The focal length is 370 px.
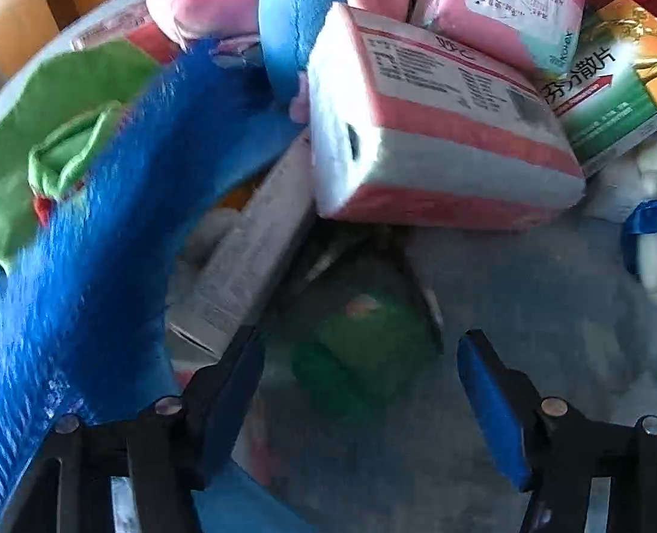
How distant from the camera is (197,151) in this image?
0.15 metres

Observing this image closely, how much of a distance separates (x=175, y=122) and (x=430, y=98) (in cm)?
10.6

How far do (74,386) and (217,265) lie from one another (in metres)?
0.07

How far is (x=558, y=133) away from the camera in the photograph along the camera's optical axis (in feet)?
0.47

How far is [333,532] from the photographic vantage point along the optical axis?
0.12 metres

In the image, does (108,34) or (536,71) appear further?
(108,34)

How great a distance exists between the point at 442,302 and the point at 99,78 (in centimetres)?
29.9

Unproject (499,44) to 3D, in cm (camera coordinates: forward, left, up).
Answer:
(14.5, -8.4, 11.0)

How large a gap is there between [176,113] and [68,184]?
0.11 meters

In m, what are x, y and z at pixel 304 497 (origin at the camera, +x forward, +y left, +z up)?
(0.130, 0.011, -0.095)

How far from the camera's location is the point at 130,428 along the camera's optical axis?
0.225 feet

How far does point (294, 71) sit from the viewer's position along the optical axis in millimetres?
173

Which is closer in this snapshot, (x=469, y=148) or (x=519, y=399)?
(x=519, y=399)

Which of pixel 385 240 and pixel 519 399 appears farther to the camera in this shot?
pixel 385 240

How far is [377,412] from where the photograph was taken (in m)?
0.14

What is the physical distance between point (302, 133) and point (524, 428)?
0.503ft

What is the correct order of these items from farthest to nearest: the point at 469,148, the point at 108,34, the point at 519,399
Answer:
1. the point at 108,34
2. the point at 469,148
3. the point at 519,399

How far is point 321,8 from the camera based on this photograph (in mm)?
148

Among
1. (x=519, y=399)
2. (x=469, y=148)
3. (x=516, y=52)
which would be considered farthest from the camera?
(x=516, y=52)

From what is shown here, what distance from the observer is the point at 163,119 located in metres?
0.14

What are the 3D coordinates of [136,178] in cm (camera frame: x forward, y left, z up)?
(11.8, 7.0, 3.0)

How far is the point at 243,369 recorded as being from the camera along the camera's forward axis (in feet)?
0.32

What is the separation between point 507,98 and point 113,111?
0.839ft
